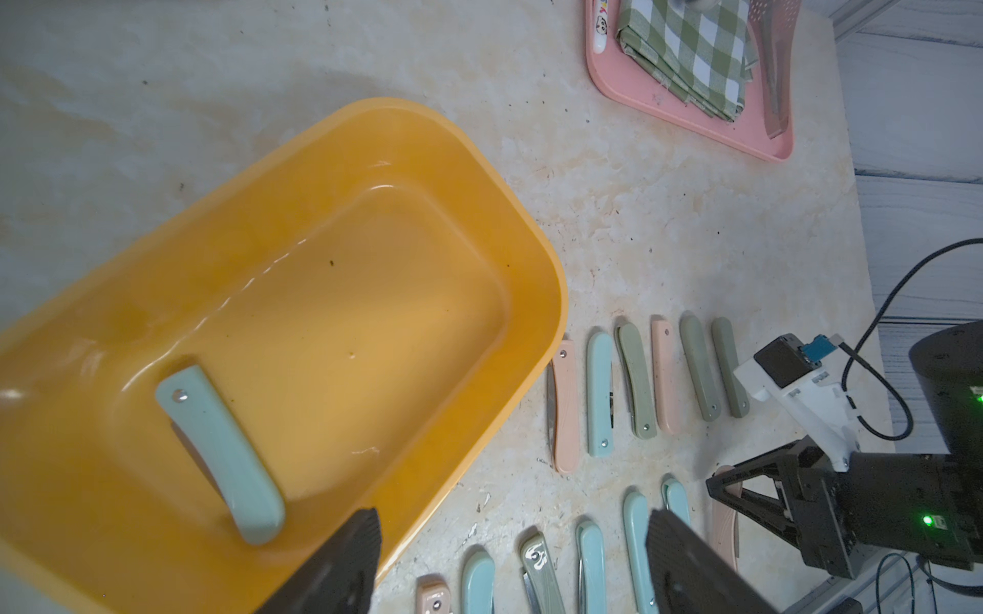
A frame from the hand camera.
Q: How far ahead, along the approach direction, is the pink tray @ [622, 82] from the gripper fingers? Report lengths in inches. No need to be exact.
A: about 13 in
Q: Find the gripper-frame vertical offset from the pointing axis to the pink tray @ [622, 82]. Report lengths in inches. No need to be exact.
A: 5 in up
